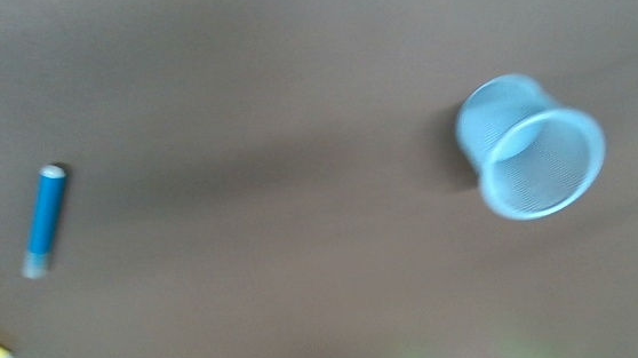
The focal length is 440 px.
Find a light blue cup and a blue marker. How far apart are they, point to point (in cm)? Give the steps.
Light blue cup: pixel (534, 150), depth ≈ 40.8 cm
Blue marker: pixel (52, 182), depth ≈ 39.0 cm
Offset in the image plane ≈ 43.6 cm
Depth offset = 40.8 - 39.0 = 1.8 cm
Distance = √(offset in the image plane² + depth offset²) = √(43.6² + 1.8²) = 43.6 cm
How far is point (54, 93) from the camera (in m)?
0.357
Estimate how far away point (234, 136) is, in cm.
39.4
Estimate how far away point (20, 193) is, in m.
0.403
